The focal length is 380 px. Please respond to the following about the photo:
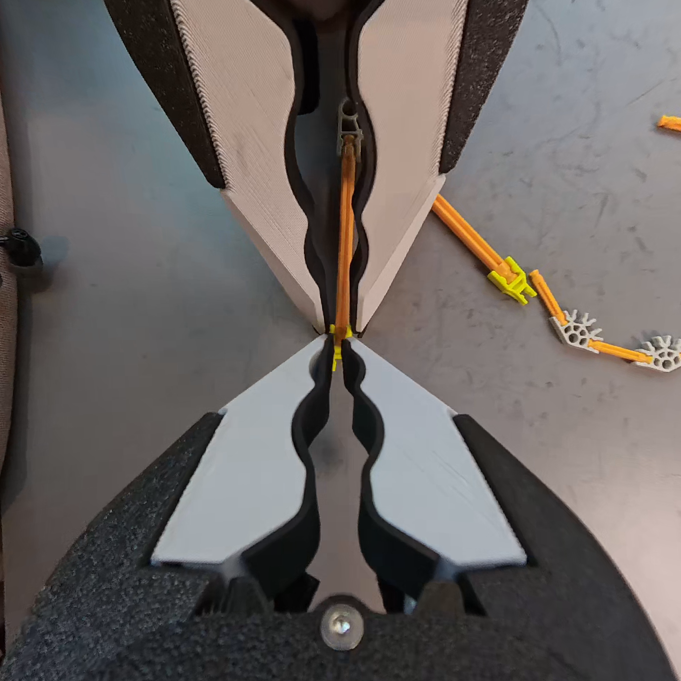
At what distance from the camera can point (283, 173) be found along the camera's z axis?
11.2 centimetres

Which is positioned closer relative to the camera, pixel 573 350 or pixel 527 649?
pixel 527 649

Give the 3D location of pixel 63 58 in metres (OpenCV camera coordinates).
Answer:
(-0.122, -0.122, 0.183)

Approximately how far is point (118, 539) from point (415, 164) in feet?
0.37

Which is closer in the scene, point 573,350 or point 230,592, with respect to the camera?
point 230,592

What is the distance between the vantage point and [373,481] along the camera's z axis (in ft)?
0.25

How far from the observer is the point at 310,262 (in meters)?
0.13

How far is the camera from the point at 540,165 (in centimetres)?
16.7

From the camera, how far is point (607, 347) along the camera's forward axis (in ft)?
0.51

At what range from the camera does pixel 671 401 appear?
15.5cm

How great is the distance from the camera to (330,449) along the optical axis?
16.3cm

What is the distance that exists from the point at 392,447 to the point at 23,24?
0.24m

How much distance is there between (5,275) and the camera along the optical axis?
164mm

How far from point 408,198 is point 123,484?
0.17 m

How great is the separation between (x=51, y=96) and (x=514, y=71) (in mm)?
199

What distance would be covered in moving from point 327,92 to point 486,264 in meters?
0.10

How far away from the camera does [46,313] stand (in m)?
0.18

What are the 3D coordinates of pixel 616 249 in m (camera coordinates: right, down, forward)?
(0.113, -0.036, 0.162)

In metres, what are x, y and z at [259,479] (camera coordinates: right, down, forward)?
(-0.017, 0.029, 0.076)

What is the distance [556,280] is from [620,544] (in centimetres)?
11.4
